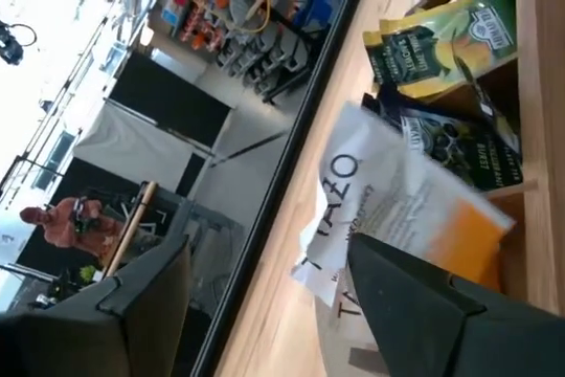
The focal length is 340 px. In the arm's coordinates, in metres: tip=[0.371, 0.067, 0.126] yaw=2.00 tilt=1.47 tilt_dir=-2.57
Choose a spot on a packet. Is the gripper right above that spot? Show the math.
Packet: at (466, 25)
Spot straight below the gripper: below the image
Error right in the image ≈ 0.121 m
Error up in the image ≈ 0.144 m
Image right, in the arm's axes = (cos(yaw), sin(yaw)) = (cos(2.00), sin(2.00)) = (-0.416, 0.909)
Image up, in the arm's axes = (-sin(yaw), cos(yaw)) = (-0.909, -0.416)
Move = error right * image right + error up * image up = 0.121 * (-0.416, 0.909) + 0.144 * (-0.909, -0.416) = (-0.181, 0.050) m
New position = tip + move = (0.371, 0.067) + (-0.181, 0.050) = (0.190, 0.117) m
Distance to move = sqrt((-0.181)^2 + 0.050^2) = 0.188 m
Lined up (within 0.02 m)? 0.188 >= 0.02, so no
